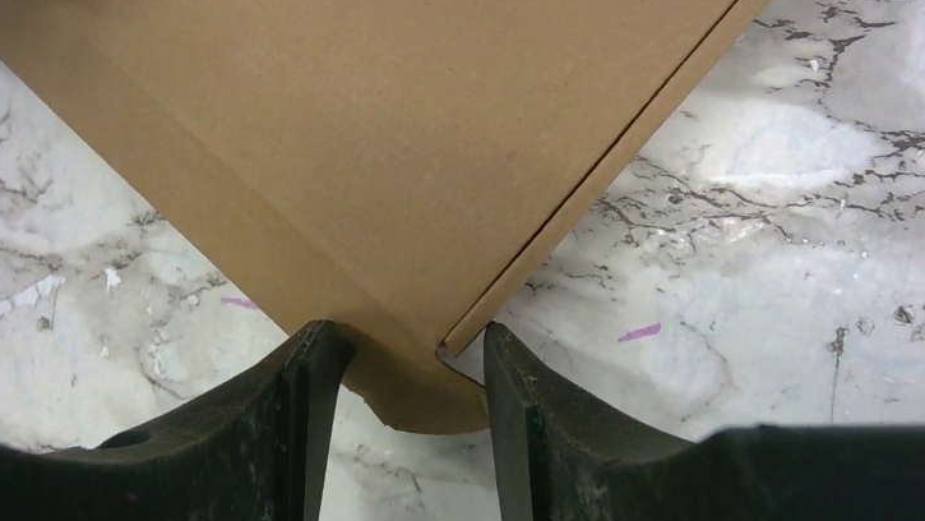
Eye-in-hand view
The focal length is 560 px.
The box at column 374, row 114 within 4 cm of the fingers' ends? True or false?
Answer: False.
